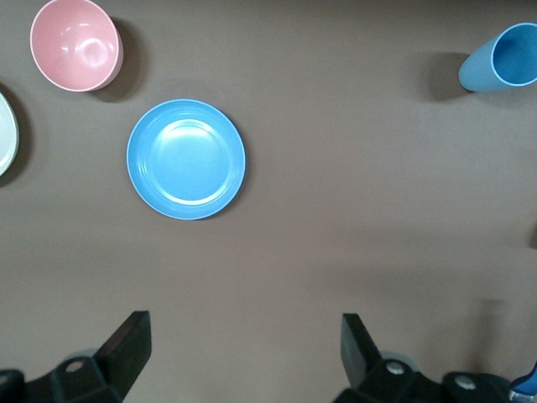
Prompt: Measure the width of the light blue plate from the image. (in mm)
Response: 200 millimeters

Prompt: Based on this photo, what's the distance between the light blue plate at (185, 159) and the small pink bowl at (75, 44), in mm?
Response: 253 millimeters

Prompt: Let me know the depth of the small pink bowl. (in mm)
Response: 521 millimeters

